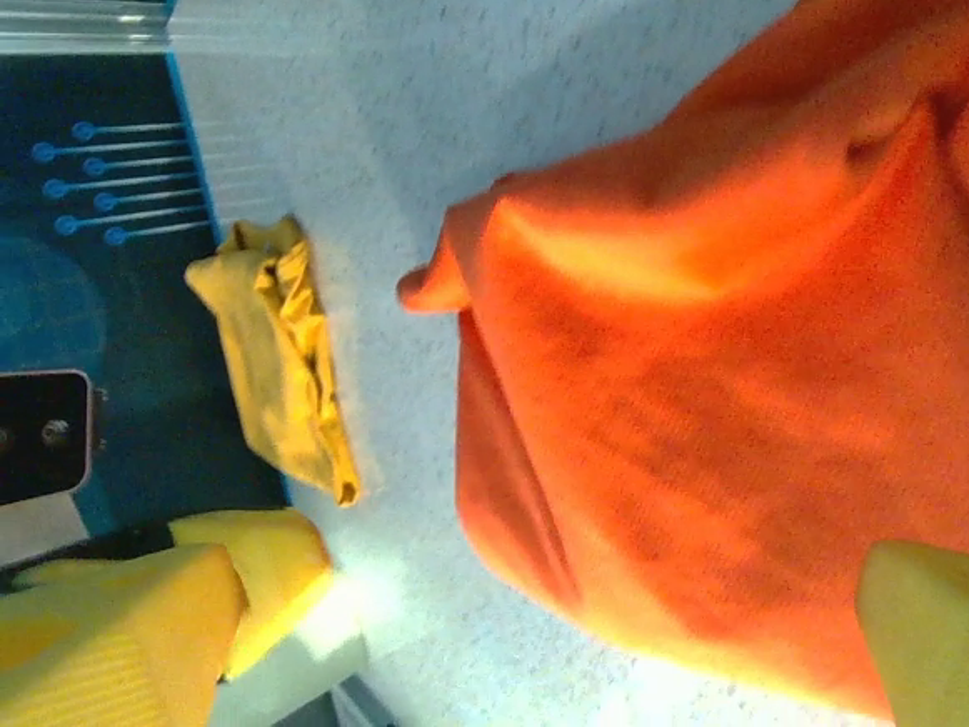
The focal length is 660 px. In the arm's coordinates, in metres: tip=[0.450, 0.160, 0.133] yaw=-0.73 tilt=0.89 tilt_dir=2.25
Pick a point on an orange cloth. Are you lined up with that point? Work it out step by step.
Orange cloth: at (764, 327)
Where the gripper would land if it went straight down: (862, 394)
Offset right in the image ≈ -0.025 m
Offset up in the image ≈ 0.011 m
Image right, in the arm's axes = (cos(yaw), sin(yaw)) = (cos(-0.73), sin(-0.73)) = (0.745, -0.667)
Image up, in the arm's axes = (-sin(yaw), cos(yaw)) = (0.667, 0.745)
Move = offset right · image right + offset up · image up = -0.025 · (0.745, -0.667) + 0.011 · (0.667, 0.745) = (-0.011, 0.025) m
Goal = tip + move = (0.450, 0.160) + (-0.011, 0.025) = (0.439, 0.185) m
Distance to move = √((-0.011)² + 0.025²) = 0.027 m
Lined up (within 0.02 m)? 0.027 ≥ 0.02, so no
